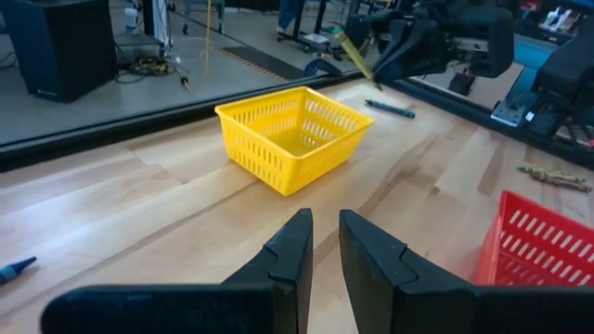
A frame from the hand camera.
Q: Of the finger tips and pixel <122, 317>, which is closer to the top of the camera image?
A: the finger tips
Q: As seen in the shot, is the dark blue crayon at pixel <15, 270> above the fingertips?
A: no
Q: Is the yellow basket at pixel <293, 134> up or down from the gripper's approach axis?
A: down
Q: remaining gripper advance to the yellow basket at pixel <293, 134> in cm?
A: 30.1
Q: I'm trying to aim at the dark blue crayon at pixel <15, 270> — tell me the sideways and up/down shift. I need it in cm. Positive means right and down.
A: (-18.6, 6.6)
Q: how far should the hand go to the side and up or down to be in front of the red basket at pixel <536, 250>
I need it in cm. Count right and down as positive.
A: (20.8, 10.8)
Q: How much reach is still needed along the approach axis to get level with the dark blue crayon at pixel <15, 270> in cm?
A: 5.5
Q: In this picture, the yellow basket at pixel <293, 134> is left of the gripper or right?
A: left
